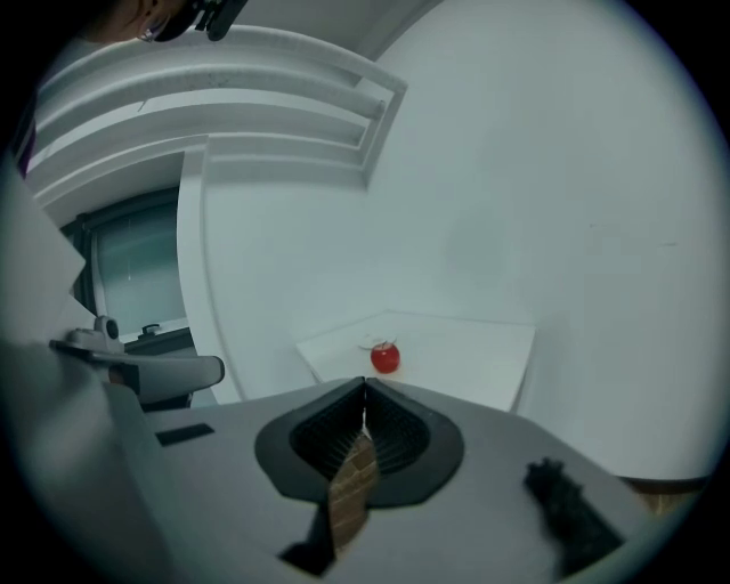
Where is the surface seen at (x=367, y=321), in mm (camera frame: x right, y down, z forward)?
(5, 170, 963)

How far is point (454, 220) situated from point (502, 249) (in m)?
0.227

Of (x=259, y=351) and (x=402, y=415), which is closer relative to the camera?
(x=402, y=415)

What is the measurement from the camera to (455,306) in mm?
721

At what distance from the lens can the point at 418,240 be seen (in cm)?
81.9

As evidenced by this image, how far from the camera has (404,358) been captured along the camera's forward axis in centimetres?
49.2

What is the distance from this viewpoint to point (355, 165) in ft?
3.345

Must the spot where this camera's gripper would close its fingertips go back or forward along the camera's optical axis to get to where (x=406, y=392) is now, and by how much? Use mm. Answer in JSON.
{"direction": "back", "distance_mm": 22}

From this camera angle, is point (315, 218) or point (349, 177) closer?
point (315, 218)

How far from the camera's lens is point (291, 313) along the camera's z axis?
0.796 meters

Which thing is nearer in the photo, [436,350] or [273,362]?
[436,350]

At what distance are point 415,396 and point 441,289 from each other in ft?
2.485

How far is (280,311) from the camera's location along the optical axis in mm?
767

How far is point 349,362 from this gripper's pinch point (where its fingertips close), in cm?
46.1

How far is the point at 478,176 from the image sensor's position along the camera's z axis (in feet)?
1.685

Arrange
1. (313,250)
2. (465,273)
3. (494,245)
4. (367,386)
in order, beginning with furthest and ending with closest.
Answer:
(313,250)
(465,273)
(494,245)
(367,386)

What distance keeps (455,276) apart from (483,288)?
0.417 ft

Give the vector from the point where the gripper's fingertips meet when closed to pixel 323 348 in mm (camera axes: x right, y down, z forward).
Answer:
(-172, 184, 572)

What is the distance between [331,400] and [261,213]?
3.010ft

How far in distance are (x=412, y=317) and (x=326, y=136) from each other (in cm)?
127.5

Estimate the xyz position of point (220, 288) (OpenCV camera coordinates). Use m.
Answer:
(-0.640, -0.014, 0.622)

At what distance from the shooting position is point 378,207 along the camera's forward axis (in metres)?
0.991

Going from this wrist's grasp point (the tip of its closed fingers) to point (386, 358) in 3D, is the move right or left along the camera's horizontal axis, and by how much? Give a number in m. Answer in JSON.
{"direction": "right", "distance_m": 0.056}

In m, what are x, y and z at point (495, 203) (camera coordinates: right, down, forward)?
(0.463, -0.315, 0.496)

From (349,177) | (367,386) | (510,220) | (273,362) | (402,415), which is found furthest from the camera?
(349,177)

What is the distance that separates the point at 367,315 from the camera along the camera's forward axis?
104.0cm

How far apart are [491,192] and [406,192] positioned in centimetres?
42.3
